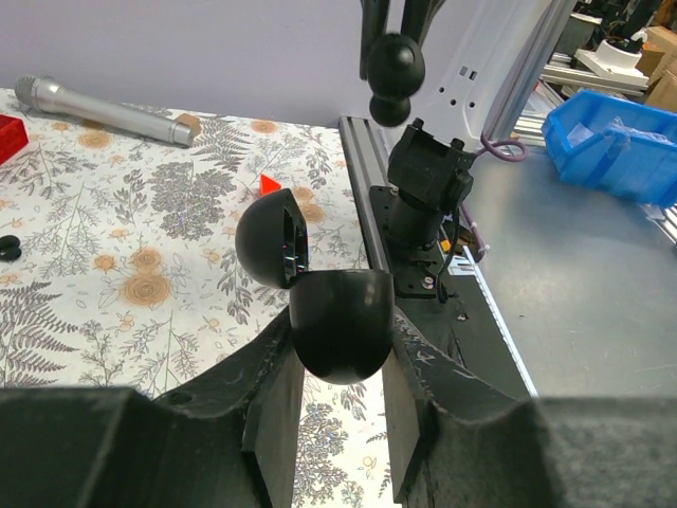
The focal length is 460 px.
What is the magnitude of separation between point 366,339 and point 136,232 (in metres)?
0.463

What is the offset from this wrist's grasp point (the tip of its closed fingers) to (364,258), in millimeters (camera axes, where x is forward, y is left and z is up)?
(389, -29, 15)

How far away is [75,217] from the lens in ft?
1.631

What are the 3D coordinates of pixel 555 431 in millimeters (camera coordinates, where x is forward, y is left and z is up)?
(32, -16, -13)

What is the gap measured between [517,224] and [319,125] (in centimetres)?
37.2

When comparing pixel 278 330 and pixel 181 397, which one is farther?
pixel 278 330

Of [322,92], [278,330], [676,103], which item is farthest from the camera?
[676,103]

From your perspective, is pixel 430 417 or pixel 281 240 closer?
pixel 430 417

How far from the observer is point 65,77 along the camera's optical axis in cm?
68.3

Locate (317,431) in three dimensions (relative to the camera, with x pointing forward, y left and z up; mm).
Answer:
(372, 17, -146)

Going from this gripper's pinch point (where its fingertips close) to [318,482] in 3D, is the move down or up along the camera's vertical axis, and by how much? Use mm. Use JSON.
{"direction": "down", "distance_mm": 153}

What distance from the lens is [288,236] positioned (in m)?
0.108

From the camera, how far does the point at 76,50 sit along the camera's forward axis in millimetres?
661

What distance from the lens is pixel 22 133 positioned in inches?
21.98

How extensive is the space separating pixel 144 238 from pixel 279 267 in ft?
1.437

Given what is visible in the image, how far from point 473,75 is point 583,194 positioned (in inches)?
17.06

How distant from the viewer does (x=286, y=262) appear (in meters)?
0.105

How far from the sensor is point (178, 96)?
72.5cm

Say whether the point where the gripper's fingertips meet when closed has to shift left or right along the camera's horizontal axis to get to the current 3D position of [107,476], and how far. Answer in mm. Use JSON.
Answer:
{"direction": "left", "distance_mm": 19}

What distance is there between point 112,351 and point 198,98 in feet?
1.566

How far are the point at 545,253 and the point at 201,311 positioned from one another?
0.451 m

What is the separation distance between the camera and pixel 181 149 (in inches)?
24.74

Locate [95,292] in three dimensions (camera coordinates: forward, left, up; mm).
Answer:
(432, 229, -36)

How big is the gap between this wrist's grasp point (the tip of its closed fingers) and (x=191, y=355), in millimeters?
293

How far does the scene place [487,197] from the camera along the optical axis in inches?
26.97

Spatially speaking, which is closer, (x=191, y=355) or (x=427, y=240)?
(x=191, y=355)

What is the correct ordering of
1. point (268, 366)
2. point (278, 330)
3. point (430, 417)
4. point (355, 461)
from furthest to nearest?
1. point (355, 461)
2. point (278, 330)
3. point (268, 366)
4. point (430, 417)
